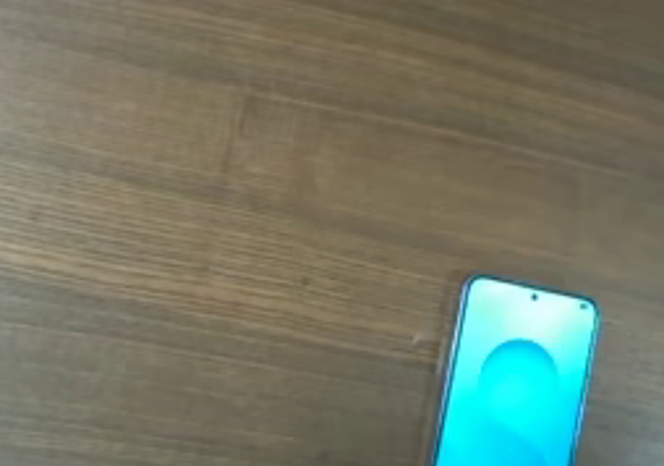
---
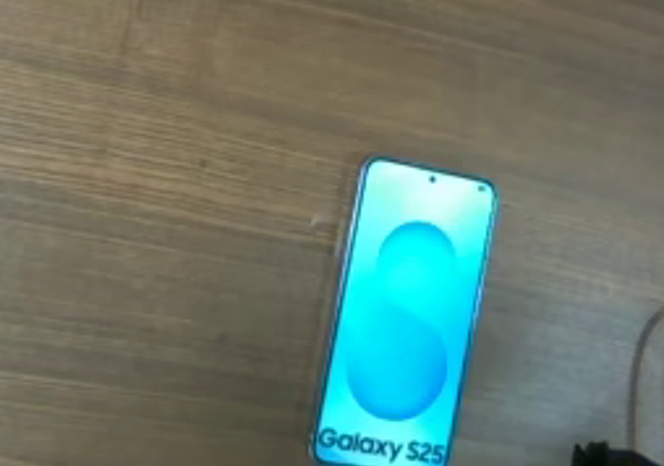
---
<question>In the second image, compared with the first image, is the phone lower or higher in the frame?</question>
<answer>higher</answer>
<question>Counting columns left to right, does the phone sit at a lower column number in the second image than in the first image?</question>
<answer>yes</answer>
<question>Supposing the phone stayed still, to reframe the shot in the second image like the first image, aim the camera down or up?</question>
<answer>up</answer>
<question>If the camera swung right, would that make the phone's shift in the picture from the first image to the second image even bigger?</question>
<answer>yes</answer>
